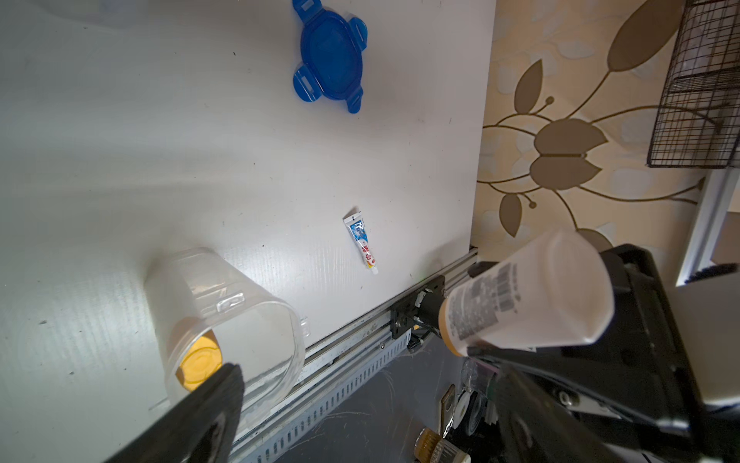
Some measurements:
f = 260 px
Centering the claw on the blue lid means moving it 4.1 centimeters left and 13.8 centimeters up.
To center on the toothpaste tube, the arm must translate left.
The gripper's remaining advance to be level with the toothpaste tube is 28.1 centimeters.
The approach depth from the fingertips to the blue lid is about 29.6 centimeters.
